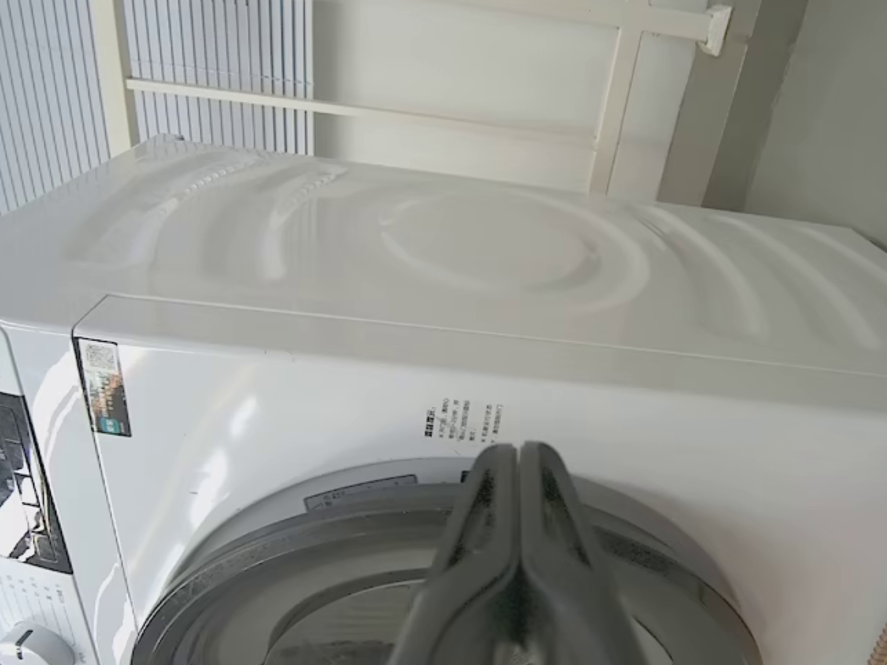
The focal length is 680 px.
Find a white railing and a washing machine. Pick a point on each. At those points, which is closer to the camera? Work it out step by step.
White railing: at (629, 14), depth ≈ 100.0 cm
Washing machine: at (225, 349), depth ≈ 37.9 cm
Compare the depths: 37.9 < 100.0
Answer: washing machine
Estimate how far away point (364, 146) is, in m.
1.152
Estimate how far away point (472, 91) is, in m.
1.114
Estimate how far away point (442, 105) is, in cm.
112.5
